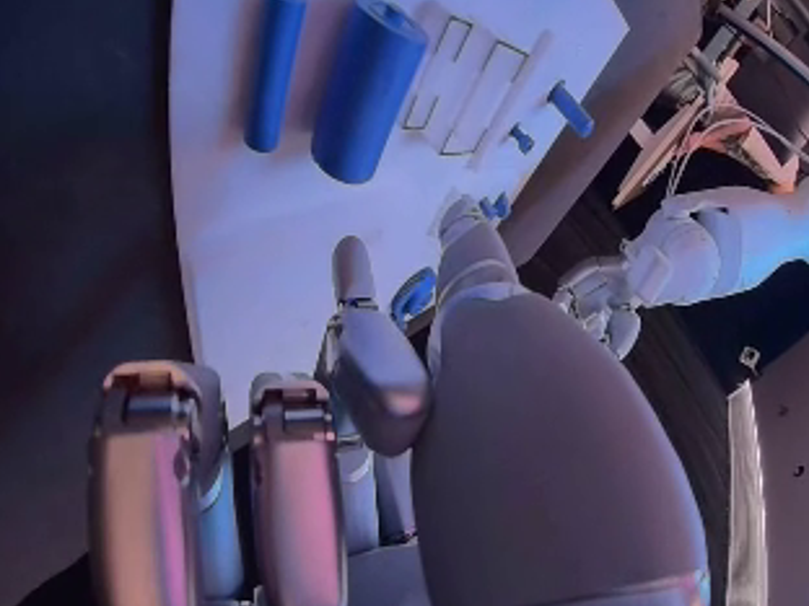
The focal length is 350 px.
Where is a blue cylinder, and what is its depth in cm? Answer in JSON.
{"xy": [382, 47], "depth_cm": 11.1}
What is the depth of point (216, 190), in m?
0.13
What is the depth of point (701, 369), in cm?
205.1
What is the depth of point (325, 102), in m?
0.13
